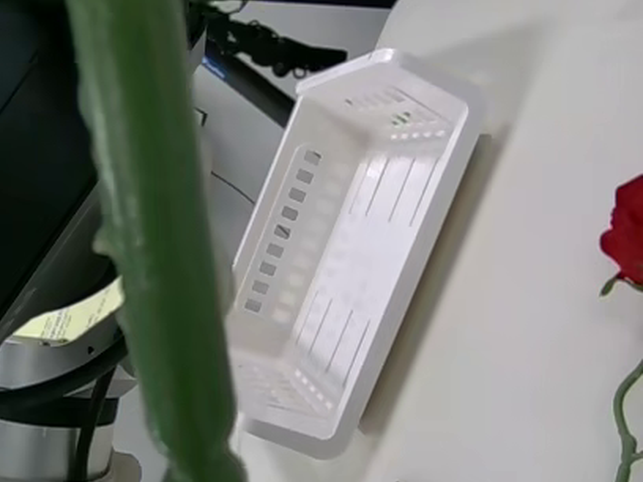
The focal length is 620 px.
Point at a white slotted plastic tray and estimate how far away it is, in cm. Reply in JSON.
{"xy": [363, 178], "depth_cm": 75.6}
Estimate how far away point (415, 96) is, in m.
0.582
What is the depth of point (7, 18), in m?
0.098
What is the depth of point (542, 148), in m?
0.490
